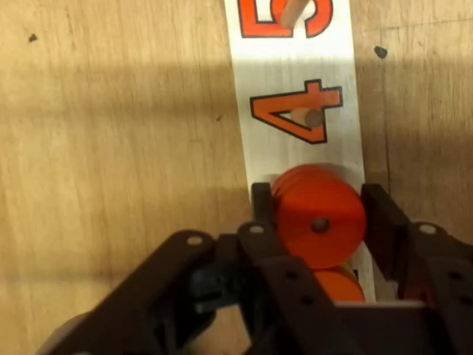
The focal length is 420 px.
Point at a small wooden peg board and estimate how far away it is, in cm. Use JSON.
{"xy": [294, 75], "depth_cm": 19.5}
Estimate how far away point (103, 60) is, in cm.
19.6
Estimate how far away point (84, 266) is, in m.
0.210
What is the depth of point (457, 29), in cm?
19.1
